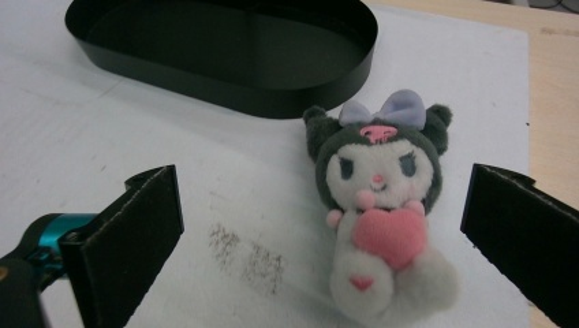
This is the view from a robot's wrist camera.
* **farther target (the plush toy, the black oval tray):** black oval tray
